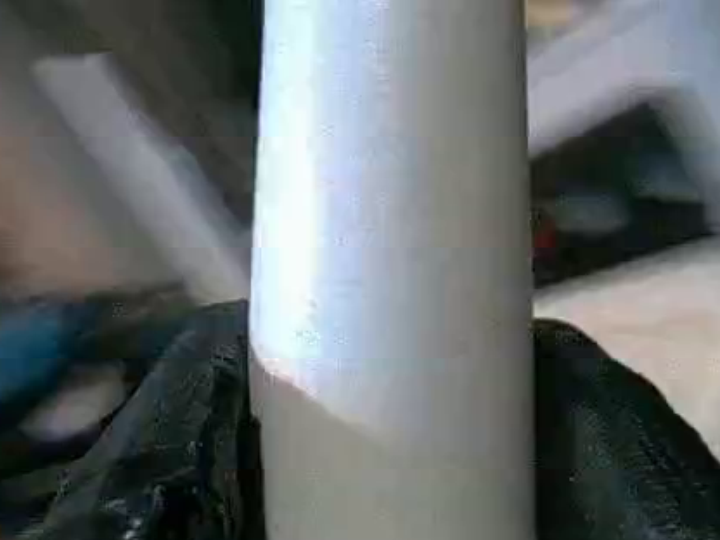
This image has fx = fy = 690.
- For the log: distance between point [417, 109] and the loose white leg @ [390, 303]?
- Just about 2.2 centimetres.
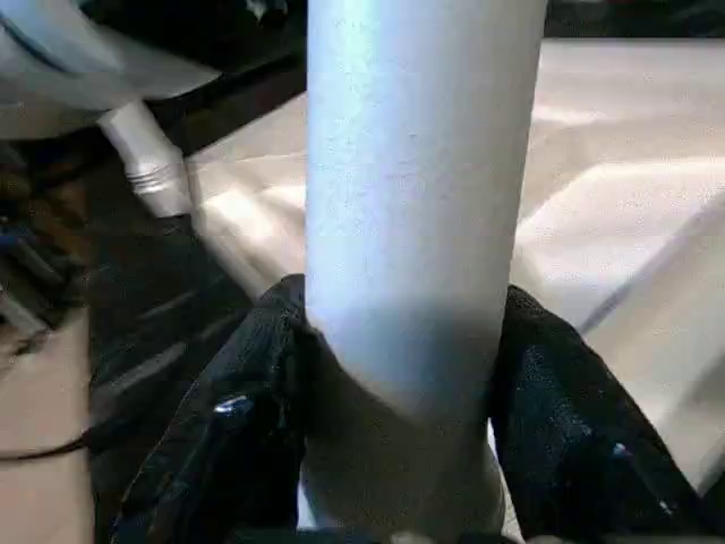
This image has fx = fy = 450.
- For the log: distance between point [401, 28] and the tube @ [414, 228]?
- Just about 3.0 centimetres.
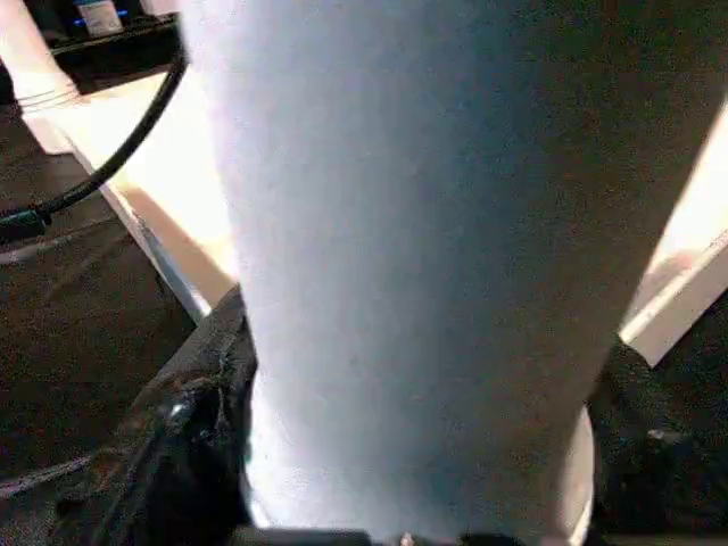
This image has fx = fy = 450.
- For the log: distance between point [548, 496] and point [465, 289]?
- Just about 4.5 centimetres.
